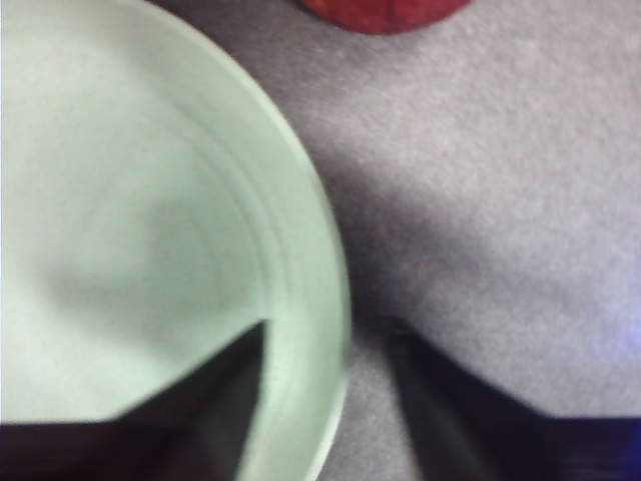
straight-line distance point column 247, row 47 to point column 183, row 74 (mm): 23
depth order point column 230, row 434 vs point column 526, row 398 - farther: point column 526, row 398
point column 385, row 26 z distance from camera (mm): 138
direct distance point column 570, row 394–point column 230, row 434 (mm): 110
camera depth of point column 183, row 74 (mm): 140
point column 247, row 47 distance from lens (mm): 148
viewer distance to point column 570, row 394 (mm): 146
